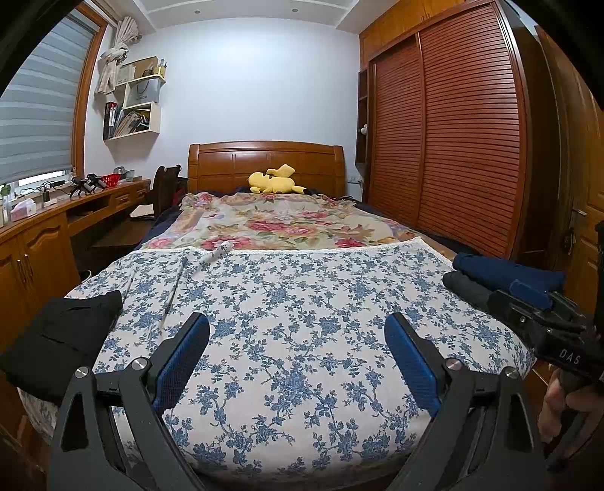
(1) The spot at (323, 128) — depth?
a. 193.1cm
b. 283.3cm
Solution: a
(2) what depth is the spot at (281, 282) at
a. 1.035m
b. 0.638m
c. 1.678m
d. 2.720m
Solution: b
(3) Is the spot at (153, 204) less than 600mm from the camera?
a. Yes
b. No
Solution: b
